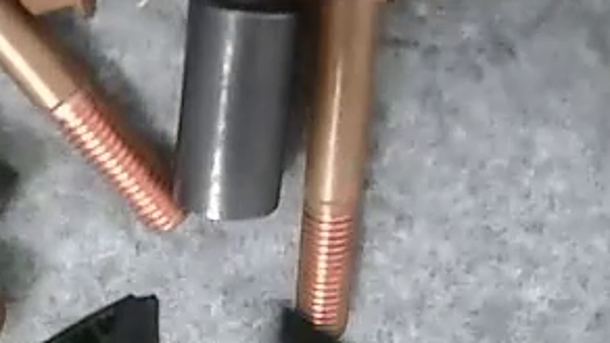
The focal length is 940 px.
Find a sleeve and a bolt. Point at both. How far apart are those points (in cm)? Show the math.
Sleeve: at (232, 101), depth ≈ 14.5 cm
Bolt: at (337, 120), depth ≈ 15.0 cm
Gap across the image ≈ 1.7 cm
Depth gap = 15.0 - 14.5 = 0.5 cm
Straight-line distance = sqrt(gap across the image^2 + depth gap^2) = sqrt(1.7^2 + 0.5^2) = 1.8 cm
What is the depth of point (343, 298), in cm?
16.9
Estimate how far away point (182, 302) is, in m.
0.176
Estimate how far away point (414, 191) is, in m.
0.166
